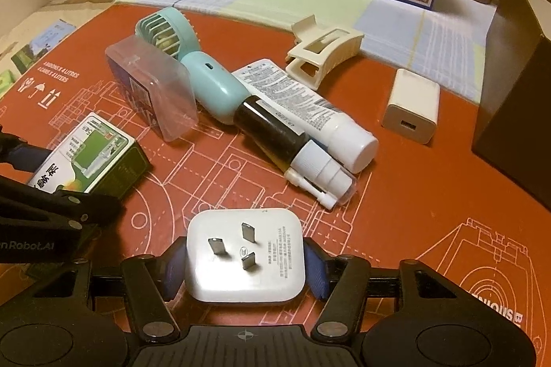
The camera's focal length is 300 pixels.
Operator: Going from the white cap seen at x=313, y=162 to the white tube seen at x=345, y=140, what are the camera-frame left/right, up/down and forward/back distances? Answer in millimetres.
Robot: 22 millimeters right / 13 millimeters up / 2 millimeters forward.
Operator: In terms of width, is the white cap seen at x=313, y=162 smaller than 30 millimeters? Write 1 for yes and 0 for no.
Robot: 1
